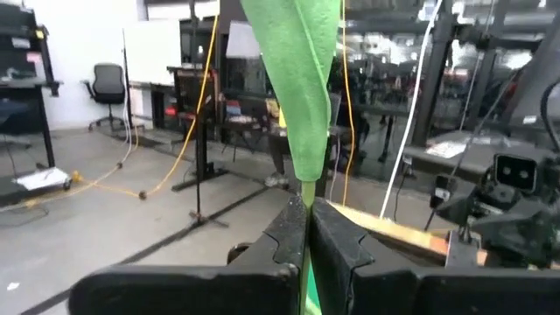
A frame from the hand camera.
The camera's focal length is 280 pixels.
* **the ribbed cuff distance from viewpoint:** Ribbed cuff not found.
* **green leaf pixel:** [297, 79]
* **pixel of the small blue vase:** Can't see any small blue vase.
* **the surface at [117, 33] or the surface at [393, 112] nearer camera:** The surface at [393, 112].
